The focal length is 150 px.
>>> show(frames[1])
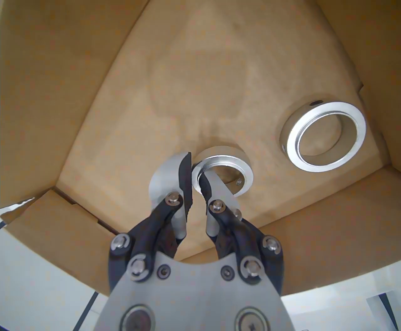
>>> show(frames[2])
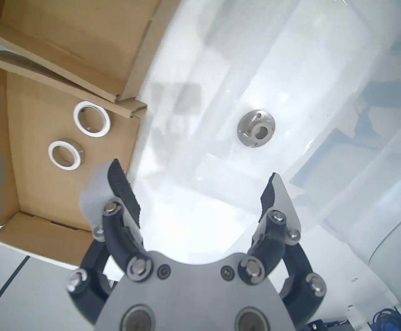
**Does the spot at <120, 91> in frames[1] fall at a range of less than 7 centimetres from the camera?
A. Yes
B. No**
B

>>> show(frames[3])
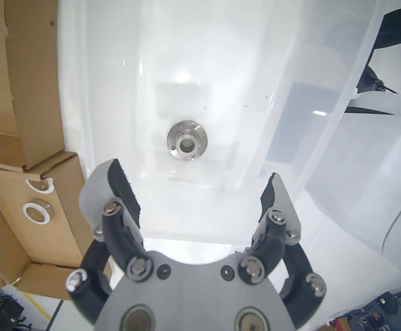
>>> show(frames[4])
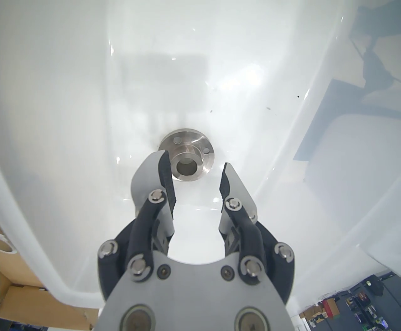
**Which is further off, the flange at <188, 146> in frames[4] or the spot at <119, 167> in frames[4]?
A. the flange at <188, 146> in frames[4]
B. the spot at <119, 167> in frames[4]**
B

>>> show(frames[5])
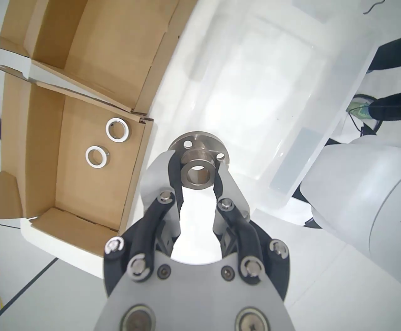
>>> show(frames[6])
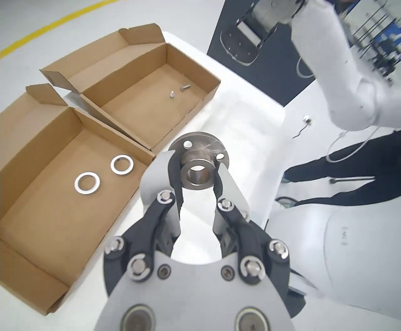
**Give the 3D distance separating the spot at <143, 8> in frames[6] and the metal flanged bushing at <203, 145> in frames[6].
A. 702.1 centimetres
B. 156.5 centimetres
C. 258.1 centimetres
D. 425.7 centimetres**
C

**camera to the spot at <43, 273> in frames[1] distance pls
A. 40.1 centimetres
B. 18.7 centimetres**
A

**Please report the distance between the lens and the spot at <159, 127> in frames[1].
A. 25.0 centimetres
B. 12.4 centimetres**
B

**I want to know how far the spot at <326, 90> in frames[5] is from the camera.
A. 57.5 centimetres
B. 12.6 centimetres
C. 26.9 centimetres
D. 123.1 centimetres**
C

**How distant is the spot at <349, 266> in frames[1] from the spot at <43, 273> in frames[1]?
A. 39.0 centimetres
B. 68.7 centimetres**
B

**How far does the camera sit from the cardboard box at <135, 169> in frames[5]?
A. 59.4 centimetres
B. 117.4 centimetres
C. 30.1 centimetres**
C

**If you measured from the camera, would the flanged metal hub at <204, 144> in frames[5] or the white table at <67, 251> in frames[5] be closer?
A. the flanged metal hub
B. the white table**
A

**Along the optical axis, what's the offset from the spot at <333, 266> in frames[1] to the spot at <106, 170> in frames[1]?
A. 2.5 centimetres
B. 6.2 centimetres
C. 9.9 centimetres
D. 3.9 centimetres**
B

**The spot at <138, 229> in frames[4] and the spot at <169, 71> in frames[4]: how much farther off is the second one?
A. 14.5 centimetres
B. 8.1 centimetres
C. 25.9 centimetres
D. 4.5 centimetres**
D

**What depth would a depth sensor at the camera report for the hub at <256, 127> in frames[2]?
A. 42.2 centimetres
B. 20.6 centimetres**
B

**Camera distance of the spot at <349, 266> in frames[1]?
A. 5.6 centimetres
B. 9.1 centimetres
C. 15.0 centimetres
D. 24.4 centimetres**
B

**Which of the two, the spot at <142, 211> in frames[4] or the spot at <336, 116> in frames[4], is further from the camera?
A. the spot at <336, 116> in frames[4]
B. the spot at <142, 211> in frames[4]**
A

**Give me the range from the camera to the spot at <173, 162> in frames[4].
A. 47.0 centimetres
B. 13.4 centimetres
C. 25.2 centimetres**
B

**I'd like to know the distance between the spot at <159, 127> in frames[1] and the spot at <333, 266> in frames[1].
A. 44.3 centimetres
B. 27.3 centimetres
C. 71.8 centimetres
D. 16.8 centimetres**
D

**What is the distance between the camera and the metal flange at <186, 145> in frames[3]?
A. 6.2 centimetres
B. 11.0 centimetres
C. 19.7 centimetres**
C

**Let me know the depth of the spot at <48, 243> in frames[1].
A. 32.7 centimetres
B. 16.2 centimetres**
B

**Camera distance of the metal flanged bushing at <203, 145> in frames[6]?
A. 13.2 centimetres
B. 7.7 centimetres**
A

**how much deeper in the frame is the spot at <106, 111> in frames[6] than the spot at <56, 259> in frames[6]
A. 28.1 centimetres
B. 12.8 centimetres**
B

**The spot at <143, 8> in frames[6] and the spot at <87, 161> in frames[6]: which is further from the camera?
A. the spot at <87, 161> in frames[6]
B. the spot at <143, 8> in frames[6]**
B

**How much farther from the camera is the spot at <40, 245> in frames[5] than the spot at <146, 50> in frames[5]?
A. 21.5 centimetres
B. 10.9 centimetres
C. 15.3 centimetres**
C

